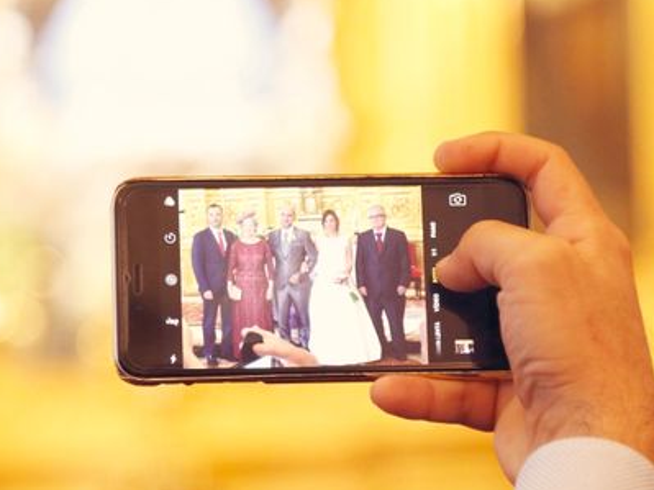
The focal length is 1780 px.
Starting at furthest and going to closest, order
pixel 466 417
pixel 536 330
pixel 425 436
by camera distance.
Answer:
pixel 425 436
pixel 466 417
pixel 536 330

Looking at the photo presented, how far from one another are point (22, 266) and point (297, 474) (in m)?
1.56

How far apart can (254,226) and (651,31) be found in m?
6.60

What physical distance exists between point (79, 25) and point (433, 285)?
22.2ft

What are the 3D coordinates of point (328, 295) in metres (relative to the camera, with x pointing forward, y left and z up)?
(1.58, 0.00, -0.05)

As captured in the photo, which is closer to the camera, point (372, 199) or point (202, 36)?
point (372, 199)

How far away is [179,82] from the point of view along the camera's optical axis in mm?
8133

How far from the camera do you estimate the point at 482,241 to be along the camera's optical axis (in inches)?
50.5

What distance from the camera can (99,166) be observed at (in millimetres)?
8105

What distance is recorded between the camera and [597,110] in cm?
793

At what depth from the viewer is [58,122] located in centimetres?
813

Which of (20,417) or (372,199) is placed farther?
(20,417)

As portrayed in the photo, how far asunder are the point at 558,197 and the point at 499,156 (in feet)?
0.44

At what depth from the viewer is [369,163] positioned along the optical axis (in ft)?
26.4

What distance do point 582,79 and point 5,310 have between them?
2782mm

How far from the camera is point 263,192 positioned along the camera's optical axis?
5.26ft

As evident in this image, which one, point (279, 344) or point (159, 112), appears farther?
point (159, 112)

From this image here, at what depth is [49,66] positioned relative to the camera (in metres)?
8.15

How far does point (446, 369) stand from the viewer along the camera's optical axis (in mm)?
1492

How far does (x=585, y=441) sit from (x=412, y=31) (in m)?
6.92

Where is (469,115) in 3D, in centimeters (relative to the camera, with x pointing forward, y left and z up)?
(783, -62, 57)

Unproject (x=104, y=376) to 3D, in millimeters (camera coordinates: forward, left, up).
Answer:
(8012, 1008, -593)

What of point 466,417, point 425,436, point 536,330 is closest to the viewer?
point 536,330
